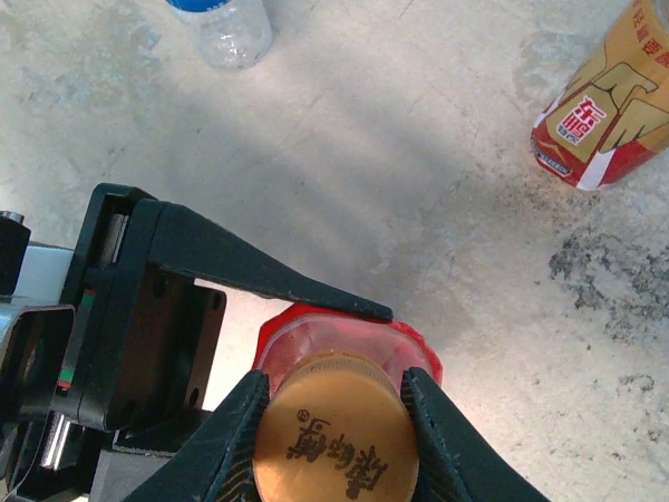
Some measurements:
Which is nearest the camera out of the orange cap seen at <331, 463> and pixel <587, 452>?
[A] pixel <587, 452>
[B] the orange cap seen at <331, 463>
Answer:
[B]
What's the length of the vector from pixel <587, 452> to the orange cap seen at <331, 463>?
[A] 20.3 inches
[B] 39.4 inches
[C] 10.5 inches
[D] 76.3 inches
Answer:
[C]
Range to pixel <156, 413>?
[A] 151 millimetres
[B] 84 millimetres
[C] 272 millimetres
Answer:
[A]
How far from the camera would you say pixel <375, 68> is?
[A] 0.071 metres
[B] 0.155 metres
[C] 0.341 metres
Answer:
[C]
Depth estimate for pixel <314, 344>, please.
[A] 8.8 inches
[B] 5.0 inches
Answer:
[B]
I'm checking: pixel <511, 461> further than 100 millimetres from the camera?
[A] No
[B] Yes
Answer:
[B]
